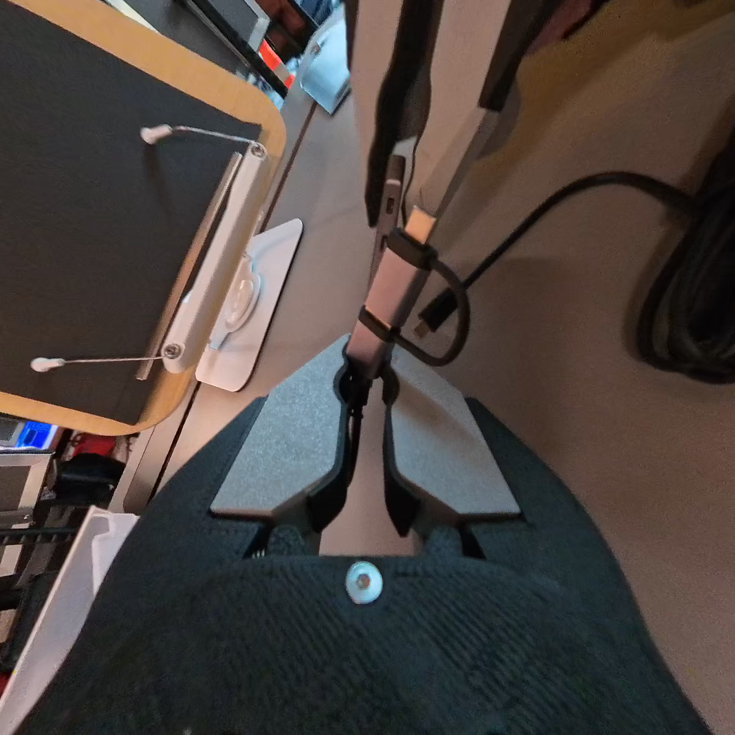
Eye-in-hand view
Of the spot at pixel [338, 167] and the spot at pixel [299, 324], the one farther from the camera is the spot at pixel [338, 167].
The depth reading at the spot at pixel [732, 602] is 9.4 cm.
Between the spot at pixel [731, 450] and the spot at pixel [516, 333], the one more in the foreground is the spot at pixel [731, 450].
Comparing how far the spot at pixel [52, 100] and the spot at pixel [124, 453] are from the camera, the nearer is the spot at pixel [52, 100].
